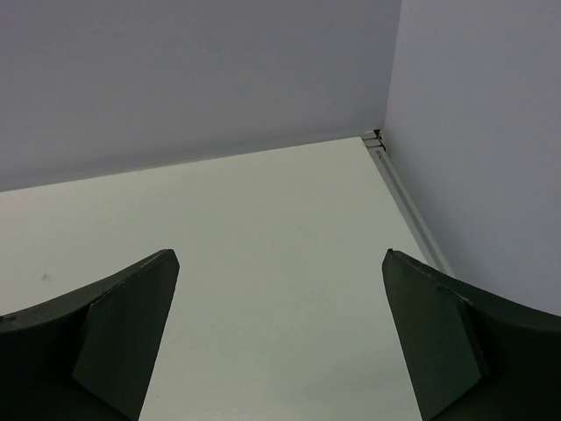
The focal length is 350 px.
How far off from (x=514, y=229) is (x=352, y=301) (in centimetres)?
22.1

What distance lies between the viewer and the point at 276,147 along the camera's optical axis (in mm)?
782

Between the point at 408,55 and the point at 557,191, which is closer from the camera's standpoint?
the point at 557,191

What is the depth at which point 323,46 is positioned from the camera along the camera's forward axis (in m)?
0.634

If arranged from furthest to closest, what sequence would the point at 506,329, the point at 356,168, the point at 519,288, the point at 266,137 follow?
1. the point at 266,137
2. the point at 356,168
3. the point at 519,288
4. the point at 506,329

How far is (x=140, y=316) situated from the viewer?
4.43 inches

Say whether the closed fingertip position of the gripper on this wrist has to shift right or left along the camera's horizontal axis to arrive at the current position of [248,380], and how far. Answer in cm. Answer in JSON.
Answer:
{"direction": "left", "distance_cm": 3.6}

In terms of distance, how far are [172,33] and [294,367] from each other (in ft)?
1.843

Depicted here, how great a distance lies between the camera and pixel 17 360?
0.201 ft

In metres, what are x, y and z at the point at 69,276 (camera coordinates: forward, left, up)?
(0.563, 0.342, -0.111)

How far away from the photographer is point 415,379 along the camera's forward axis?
0.371ft

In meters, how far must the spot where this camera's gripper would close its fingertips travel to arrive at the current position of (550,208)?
0.354

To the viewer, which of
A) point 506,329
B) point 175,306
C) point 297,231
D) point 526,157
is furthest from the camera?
point 297,231

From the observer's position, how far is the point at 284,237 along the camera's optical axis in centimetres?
57.7

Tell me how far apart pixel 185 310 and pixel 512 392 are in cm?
48.4

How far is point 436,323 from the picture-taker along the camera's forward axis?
0.095 m

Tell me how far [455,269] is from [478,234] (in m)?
0.093

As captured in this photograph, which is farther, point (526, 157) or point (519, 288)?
point (519, 288)

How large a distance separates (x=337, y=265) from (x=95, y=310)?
1.537 ft

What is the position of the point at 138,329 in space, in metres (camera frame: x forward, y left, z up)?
(0.111, 0.045, -0.039)

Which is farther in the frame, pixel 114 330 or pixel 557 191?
pixel 557 191

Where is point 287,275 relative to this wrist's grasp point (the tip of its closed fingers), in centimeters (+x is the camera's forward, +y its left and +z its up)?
(37.5, -1.6, -8.0)

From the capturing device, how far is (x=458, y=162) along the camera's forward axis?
1.659 feet

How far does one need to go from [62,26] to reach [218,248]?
445 millimetres

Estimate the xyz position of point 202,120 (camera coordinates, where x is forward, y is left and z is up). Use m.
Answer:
(0.719, 0.155, 0.184)

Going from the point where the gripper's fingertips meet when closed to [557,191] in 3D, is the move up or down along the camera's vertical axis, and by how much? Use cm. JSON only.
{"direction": "up", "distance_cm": 3.8}

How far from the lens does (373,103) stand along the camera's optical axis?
736mm
